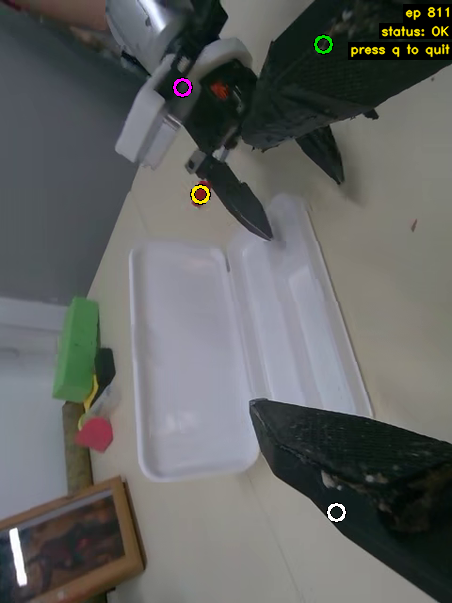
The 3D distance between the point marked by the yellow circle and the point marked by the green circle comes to 38.0 cm.
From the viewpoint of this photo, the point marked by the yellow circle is 43.2 cm away.
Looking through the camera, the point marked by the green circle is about 6.4 cm away.
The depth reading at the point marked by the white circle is 6.1 cm.
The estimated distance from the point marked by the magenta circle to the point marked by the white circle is 21.3 cm.
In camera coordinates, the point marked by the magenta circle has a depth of 20.3 cm.
